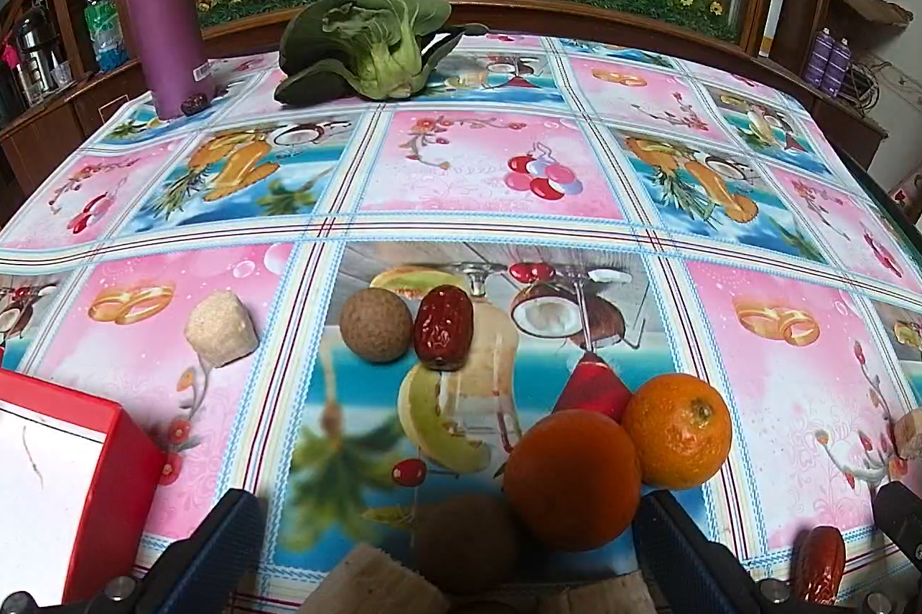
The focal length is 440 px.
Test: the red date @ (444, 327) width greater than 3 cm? No.
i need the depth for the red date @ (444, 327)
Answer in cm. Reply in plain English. The estimated depth of the red date @ (444, 327) from the camera is 12.8 cm.
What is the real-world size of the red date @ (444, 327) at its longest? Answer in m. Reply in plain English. In the real world, the longest dimension of the red date @ (444, 327) is about 0.027 m.
